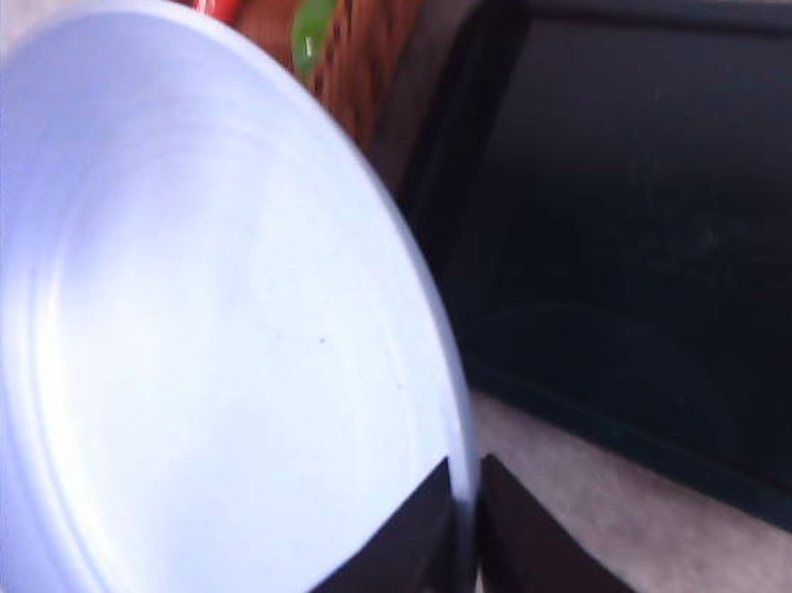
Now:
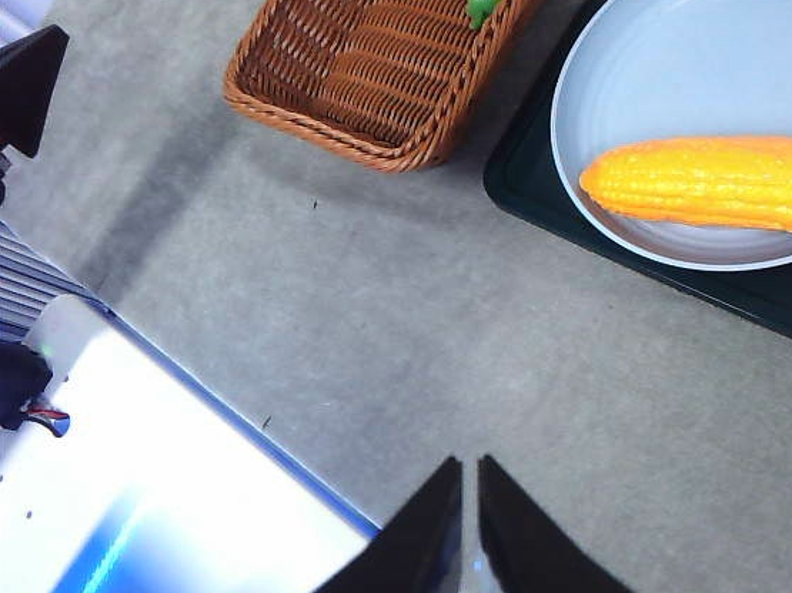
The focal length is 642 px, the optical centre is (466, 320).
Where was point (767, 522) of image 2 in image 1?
out of view
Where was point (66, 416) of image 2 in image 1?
out of view
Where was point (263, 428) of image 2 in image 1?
out of view
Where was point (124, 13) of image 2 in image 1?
out of view
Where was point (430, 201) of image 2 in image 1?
hidden
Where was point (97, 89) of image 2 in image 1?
out of view
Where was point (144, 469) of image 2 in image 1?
out of view
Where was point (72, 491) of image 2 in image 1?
out of view
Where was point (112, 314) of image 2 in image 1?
out of view
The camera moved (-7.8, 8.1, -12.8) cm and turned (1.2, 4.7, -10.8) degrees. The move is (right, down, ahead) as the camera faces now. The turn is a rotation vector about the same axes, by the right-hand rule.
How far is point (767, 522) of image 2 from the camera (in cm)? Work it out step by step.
Same point in image 1: out of view, so can't triangulate
Estimated depth ≈ 29.8 cm
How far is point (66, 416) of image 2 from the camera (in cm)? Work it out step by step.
Same point in image 1: out of view, so can't triangulate
Estimated depth ≈ 50.2 cm
